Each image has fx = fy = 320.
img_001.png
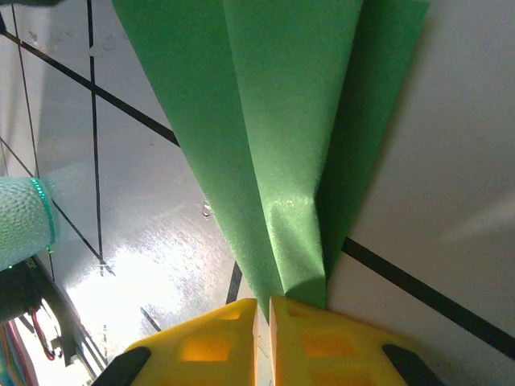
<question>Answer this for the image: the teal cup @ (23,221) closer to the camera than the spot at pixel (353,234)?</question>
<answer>no</answer>
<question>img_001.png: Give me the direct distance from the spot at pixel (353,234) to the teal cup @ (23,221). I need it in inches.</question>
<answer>approximately 9in</answer>
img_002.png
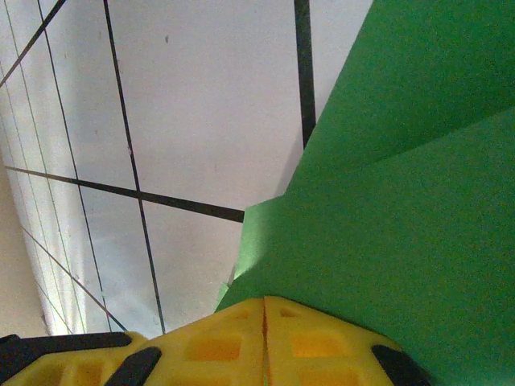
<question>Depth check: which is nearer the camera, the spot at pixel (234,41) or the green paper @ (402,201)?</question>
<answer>the green paper @ (402,201)</answer>
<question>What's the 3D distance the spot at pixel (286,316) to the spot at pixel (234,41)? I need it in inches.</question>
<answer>approximately 3in</answer>
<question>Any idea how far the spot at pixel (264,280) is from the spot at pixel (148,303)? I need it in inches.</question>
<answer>approximately 4in</answer>
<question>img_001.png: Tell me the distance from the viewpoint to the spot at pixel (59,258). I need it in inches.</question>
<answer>approximately 10in</answer>
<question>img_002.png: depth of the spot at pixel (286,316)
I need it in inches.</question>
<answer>approximately 3in</answer>
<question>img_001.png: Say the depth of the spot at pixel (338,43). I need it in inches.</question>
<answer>approximately 2in</answer>
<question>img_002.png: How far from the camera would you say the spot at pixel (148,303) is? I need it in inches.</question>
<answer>approximately 7in</answer>
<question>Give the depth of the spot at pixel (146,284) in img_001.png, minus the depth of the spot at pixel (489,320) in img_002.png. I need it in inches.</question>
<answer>4in</answer>
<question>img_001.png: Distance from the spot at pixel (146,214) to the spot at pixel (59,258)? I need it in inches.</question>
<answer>approximately 7in</answer>
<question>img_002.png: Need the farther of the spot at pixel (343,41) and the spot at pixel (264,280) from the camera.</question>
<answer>the spot at pixel (264,280)</answer>
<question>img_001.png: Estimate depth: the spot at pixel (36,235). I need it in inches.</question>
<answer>approximately 9in</answer>
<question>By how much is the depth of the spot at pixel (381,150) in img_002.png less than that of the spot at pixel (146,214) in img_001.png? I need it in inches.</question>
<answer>3in</answer>
